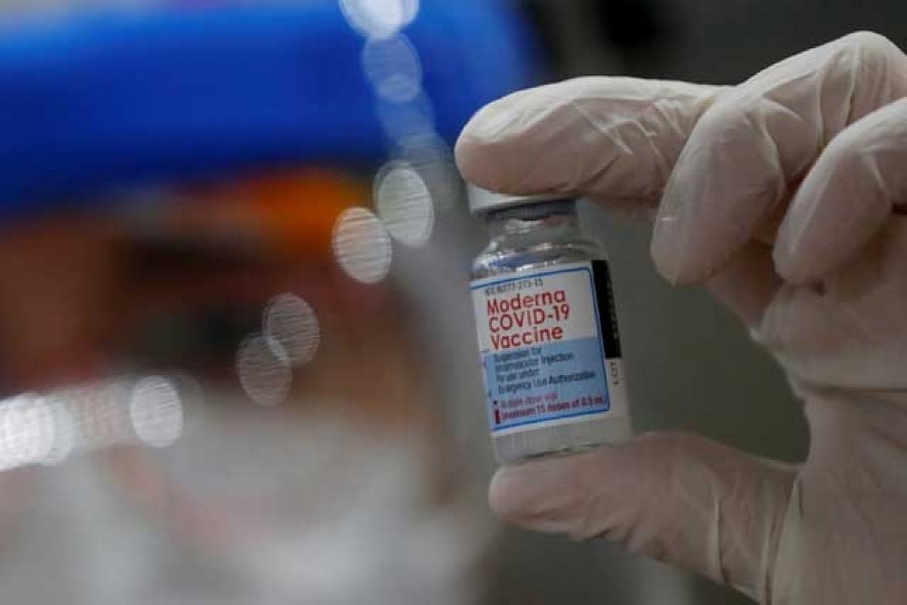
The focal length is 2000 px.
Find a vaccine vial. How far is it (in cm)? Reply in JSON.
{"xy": [546, 330], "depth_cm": 34.0}
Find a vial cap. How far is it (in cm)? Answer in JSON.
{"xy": [504, 200], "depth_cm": 35.4}
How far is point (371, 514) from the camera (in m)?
0.455
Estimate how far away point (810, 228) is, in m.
0.333
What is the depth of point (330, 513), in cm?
45.4
